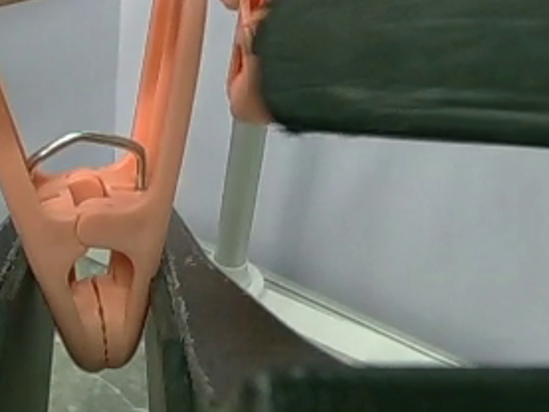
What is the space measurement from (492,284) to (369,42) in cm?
56.0

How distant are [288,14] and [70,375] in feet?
1.574

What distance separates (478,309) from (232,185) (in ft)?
0.715

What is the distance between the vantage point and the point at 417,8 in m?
0.078

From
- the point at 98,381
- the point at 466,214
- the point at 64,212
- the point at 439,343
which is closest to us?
the point at 64,212

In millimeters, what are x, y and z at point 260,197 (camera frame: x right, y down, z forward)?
(-13, -8, 686)

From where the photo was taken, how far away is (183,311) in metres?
0.091

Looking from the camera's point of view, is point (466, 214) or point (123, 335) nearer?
point (123, 335)

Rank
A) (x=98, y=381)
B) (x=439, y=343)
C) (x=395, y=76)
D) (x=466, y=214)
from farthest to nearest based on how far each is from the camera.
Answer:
(x=439, y=343), (x=466, y=214), (x=98, y=381), (x=395, y=76)

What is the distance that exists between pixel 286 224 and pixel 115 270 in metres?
0.575

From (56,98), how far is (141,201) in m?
0.571

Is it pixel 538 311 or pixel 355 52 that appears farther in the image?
pixel 538 311

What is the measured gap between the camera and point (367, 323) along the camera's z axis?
0.605 meters

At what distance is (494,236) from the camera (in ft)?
1.964

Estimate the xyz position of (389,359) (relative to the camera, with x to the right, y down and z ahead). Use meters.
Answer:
(0.075, 0.103, 0.562)

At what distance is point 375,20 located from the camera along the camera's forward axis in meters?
0.079

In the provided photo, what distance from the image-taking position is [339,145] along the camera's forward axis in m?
0.630

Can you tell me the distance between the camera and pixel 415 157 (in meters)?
0.604

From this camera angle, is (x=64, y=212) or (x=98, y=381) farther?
(x=98, y=381)

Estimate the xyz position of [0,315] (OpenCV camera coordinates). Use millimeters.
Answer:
(-31, 13, 86)

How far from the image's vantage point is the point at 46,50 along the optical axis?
2.007 feet

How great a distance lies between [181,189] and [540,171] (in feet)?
1.024

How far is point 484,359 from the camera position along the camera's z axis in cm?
64.1
